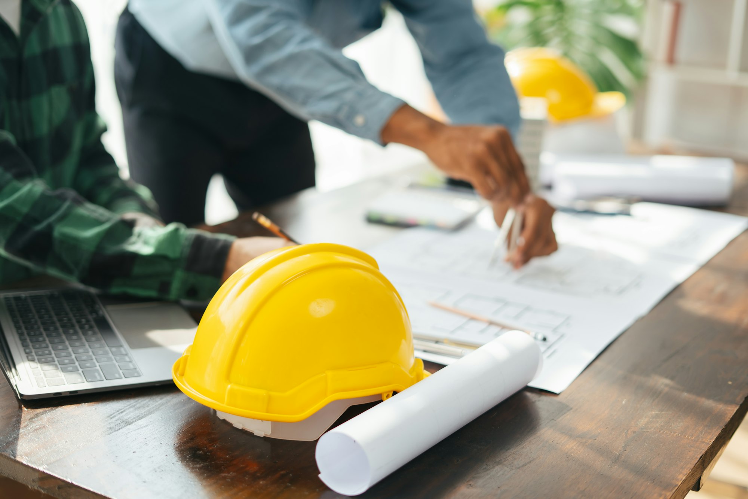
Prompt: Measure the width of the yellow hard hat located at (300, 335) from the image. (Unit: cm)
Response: 19.2 cm

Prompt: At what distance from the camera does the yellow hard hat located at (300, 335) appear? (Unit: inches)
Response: 44.0 in

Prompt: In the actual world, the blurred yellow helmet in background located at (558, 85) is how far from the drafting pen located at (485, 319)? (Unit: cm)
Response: 102.9 cm

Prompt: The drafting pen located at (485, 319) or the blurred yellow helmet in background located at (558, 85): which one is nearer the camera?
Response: the drafting pen

